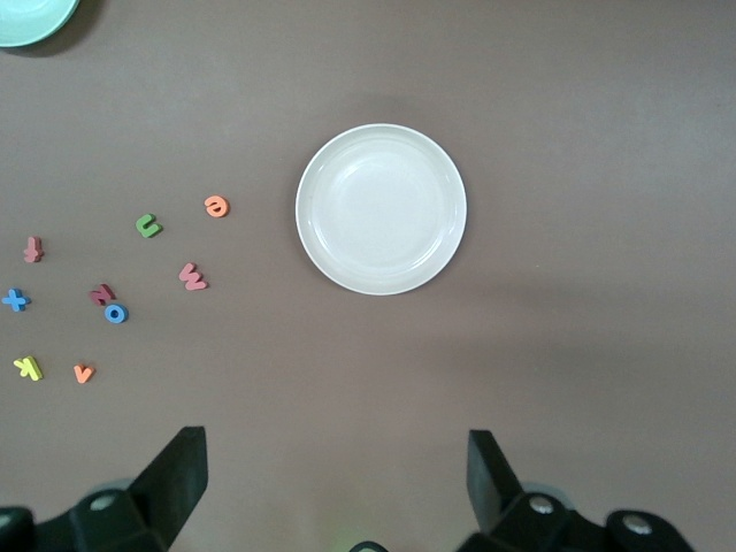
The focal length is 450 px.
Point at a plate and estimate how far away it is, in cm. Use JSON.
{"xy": [382, 207], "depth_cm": 53.6}
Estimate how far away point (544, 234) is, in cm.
54.5
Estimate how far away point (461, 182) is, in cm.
53.3
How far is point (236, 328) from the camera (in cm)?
58.1
